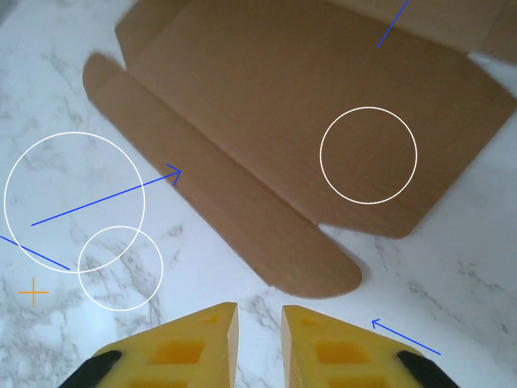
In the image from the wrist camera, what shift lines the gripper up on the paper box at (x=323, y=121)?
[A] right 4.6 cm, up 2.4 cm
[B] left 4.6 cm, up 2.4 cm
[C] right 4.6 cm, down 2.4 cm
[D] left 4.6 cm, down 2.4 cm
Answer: [A] right 4.6 cm, up 2.4 cm
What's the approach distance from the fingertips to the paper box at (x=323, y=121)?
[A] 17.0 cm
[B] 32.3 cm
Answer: [A] 17.0 cm
